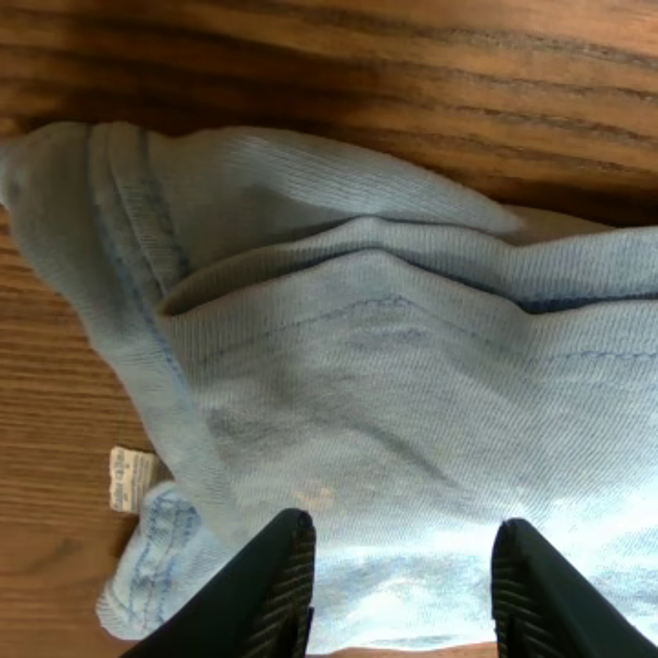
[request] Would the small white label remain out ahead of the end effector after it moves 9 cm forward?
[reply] no
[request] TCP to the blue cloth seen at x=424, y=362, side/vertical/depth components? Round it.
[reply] 0 cm to the right, 1 cm up and 3 cm forward in the hand's frame.
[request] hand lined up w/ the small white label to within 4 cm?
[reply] no
